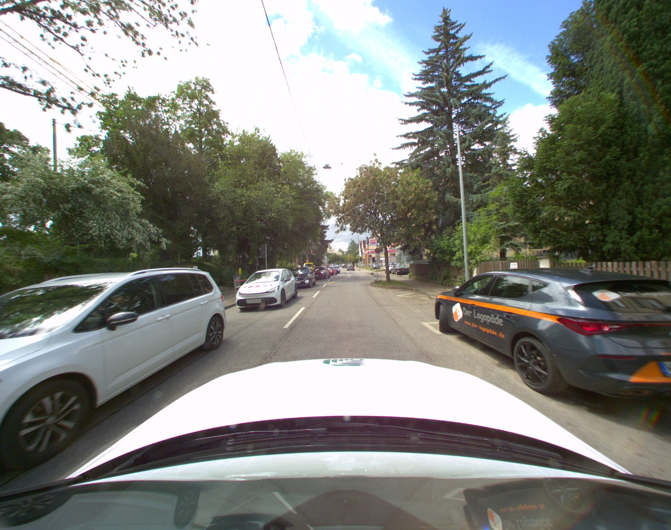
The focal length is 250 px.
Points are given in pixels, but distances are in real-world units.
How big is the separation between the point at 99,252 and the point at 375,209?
51.2ft

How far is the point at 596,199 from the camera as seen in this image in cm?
622

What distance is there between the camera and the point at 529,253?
37.7ft

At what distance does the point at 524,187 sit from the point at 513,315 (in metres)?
5.65

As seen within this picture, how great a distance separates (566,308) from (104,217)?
1490cm

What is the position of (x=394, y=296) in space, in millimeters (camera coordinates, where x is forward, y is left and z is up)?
(11404, -2476, -1504)

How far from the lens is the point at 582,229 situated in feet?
20.5

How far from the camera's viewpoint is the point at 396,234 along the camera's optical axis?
1570 cm

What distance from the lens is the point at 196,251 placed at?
59.1ft

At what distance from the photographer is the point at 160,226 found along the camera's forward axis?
51.4ft

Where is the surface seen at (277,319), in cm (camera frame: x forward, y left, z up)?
(700, 175, -156)

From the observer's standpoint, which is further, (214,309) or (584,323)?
(214,309)

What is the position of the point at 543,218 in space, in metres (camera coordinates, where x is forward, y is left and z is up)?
(6.69, -5.41, 1.19)

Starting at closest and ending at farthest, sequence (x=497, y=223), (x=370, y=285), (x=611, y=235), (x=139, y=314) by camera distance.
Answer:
1. (x=139, y=314)
2. (x=611, y=235)
3. (x=497, y=223)
4. (x=370, y=285)

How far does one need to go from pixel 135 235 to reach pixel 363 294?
434 inches

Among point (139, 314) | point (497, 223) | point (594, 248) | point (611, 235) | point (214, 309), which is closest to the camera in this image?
point (139, 314)

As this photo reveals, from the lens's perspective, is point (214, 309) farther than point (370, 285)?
No

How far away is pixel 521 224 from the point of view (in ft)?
24.3

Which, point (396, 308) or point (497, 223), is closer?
point (396, 308)

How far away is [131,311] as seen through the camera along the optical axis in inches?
115

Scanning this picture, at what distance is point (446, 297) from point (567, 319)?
9.03ft

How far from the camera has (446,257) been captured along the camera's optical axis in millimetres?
13776

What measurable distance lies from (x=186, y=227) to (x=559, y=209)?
18363 millimetres
